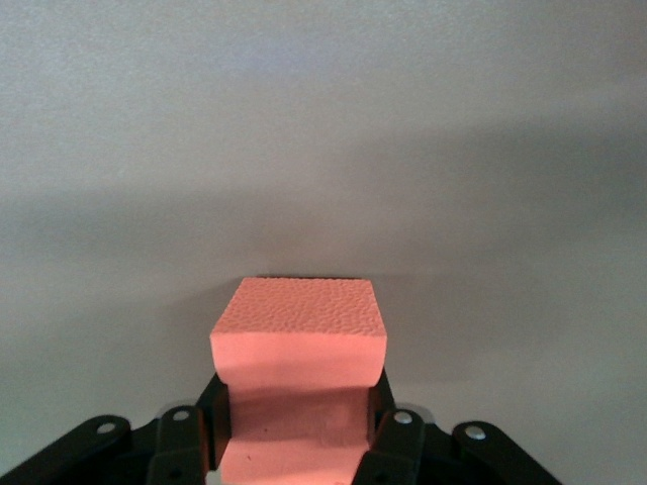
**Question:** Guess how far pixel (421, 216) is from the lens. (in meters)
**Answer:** 0.180 meters or so.

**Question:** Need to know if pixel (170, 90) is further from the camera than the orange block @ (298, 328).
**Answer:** yes

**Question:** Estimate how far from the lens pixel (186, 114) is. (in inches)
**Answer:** Approximately 6.3 inches.

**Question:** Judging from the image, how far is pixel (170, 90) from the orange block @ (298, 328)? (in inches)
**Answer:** The distance is about 4.2 inches.

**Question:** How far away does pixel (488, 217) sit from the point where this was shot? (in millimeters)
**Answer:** Depth: 182 millimeters.

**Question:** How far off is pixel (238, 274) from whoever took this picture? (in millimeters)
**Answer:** Estimated at 186 millimeters.

